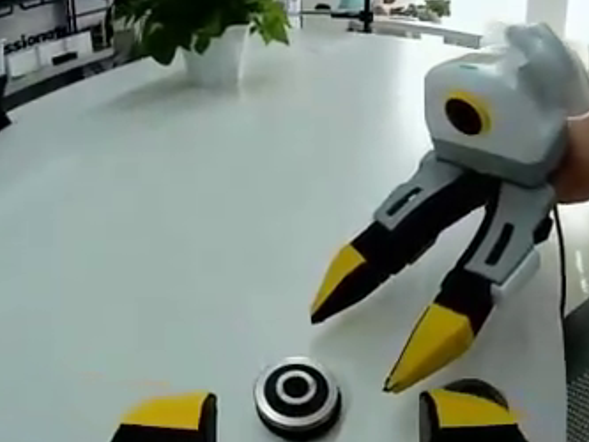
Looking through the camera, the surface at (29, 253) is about 28.9 cm away.
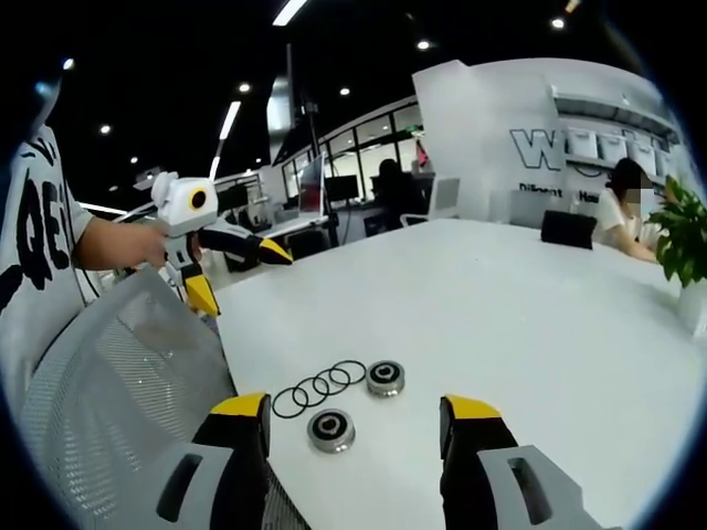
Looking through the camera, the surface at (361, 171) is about 398.8 cm away.
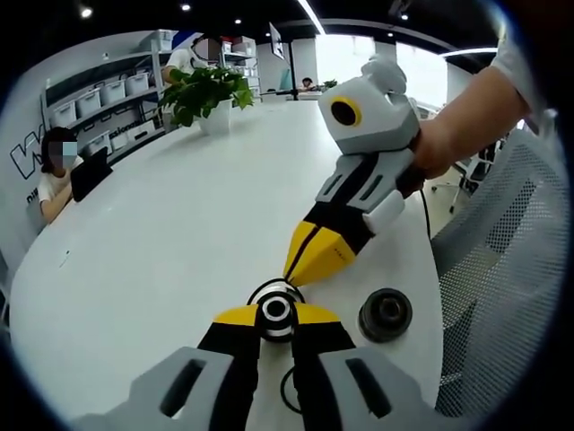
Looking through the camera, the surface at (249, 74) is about 323.0 cm away.
